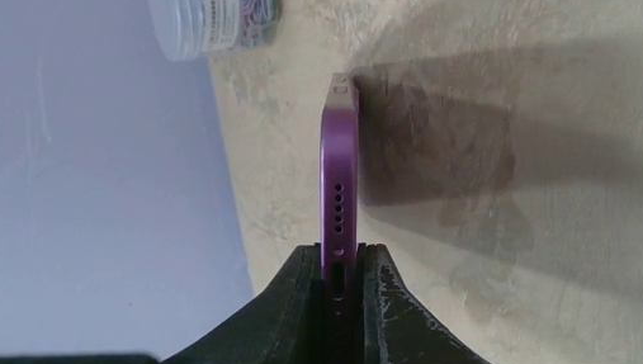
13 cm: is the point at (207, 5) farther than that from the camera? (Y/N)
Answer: Y.
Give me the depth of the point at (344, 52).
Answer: Somewhere near 24.6 cm.
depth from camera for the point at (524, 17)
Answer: Estimated at 15.2 cm.
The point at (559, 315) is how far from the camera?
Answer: Approximately 16.8 cm.
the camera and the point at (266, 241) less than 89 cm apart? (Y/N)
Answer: Y.
